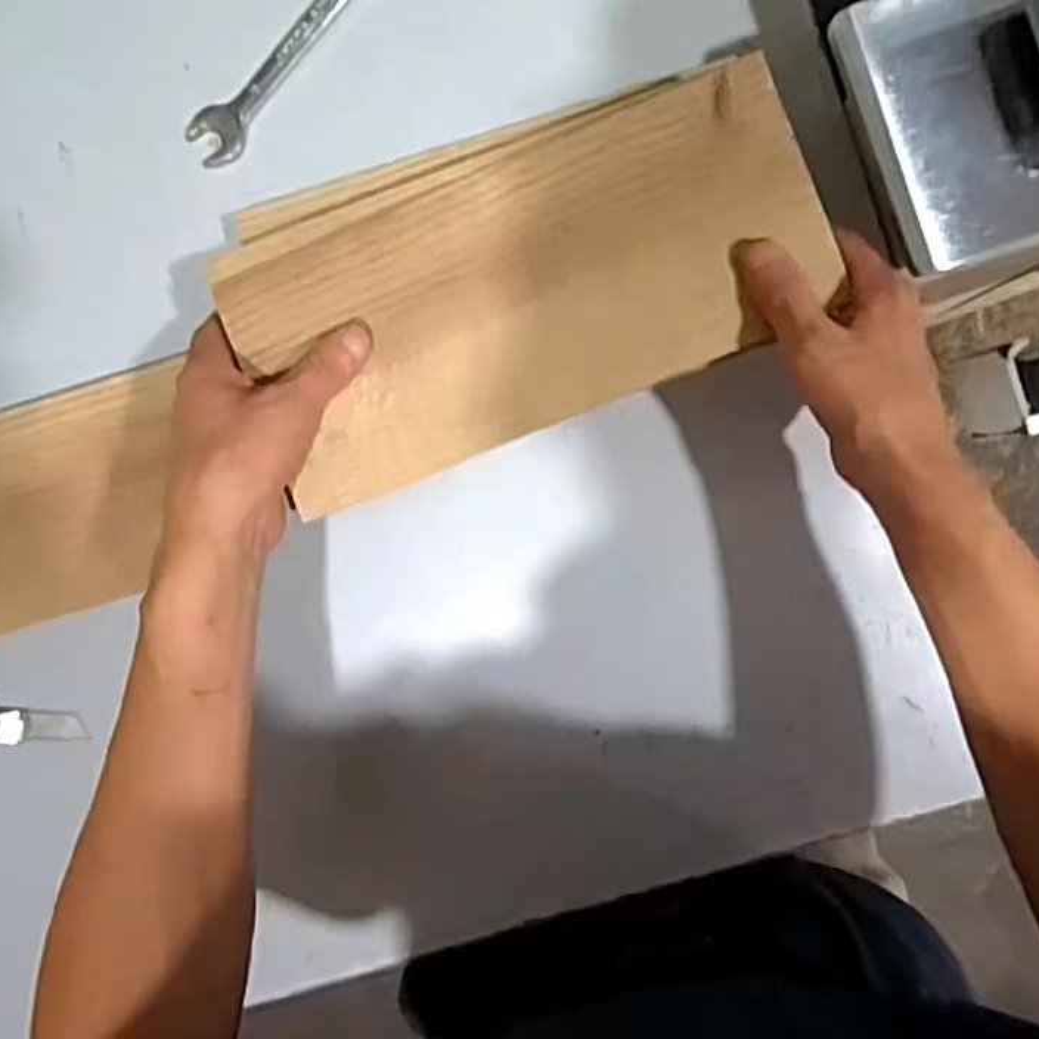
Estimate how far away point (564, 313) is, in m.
0.437
